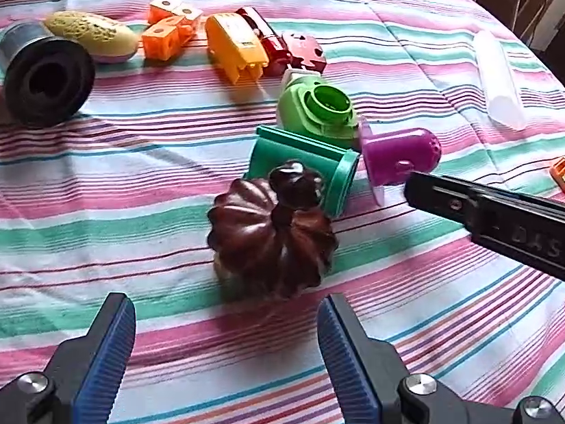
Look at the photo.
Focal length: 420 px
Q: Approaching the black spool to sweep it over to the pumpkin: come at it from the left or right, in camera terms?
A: left
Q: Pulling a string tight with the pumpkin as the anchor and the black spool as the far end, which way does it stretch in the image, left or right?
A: left
